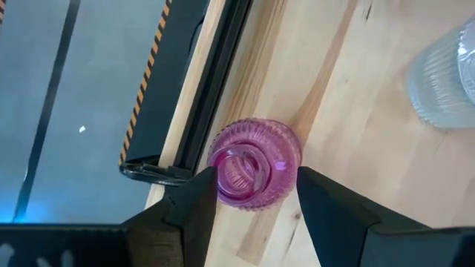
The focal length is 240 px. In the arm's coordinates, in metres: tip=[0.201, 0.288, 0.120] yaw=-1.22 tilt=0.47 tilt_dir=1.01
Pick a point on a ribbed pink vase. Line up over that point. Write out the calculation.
Ribbed pink vase: at (254, 155)
Where the gripper would land: (271, 170)
Error right in the picture ≈ -0.009 m
Error up in the picture ≈ 0.008 m
Picture right, in the arm's axes = (cos(yaw), sin(yaw)) = (cos(-1.22), sin(-1.22)) = (0.344, -0.939)
Picture up, in the arm's axes = (-sin(yaw), cos(yaw)) = (0.939, 0.344)
Move = error right * picture right + error up * picture up = -0.009 * (0.344, -0.939) + 0.008 * (0.939, 0.344) = (0.004, 0.011) m
Target = tip + move = (0.201, 0.288) + (0.004, 0.011) = (0.205, 0.299) m
Distance to move = sqrt(0.004^2 + 0.011^2) = 0.012 m
Lined up to begin with (within 0.02 m)? 0.012 < 0.02, so yes
